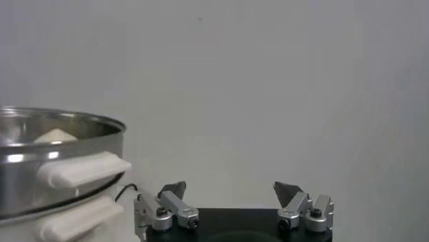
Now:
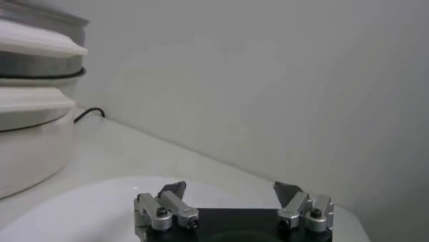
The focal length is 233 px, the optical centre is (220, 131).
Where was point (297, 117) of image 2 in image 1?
[323, 175]
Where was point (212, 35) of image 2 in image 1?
[229, 108]
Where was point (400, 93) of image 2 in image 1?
[423, 142]
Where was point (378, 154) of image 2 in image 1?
[415, 203]
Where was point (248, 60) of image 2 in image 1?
[266, 127]
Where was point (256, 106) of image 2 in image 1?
[279, 168]
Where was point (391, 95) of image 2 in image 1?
[413, 145]
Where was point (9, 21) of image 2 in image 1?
[74, 160]
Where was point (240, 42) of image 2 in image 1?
[256, 111]
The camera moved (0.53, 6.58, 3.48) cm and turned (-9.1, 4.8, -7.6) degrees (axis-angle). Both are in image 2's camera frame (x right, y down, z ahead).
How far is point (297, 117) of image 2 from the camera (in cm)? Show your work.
Match in image 1: (323, 175)
Lens distortion: small
Without the rotation = (323, 175) rotated by (9.1, -4.8, 7.6) degrees = (295, 148)
Parallax in y = 148 - 117 = 31 px
Pixels from centre = 148 - 131 = 17 px
Depth = (focal length * move down - pixels from centre * move ahead) / parallax = (233 * 6.58 - 17 * 3.48) / 31 = (1533.14 - 59.16) / 31 = 1473.98 / 31 = 47.5 cm
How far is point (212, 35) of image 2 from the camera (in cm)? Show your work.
Match in image 1: (229, 108)
Lens distortion: small
Without the rotation = (229, 108) rotated by (9.1, -4.8, 7.6) degrees = (215, 70)
Parallax in y = 70 - 35 = 35 px
Pixels from centre = 70 - 131 = -61 px
Depth = (focal length * move down - pixels from centre * move ahead) / parallax = (233 * 6.58 - (-61) * 3.48) / 35 = (1533.14 - (-212.28)) / 35 = 1745.42 / 35 = 49.9 cm
